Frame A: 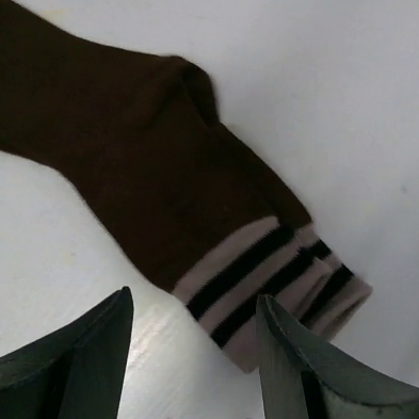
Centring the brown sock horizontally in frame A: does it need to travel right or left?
Right.
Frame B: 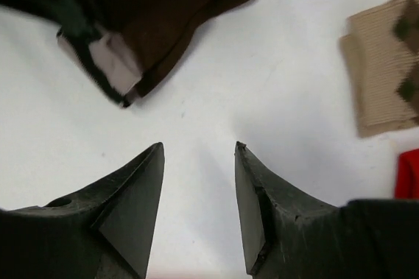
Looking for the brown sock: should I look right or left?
Right.
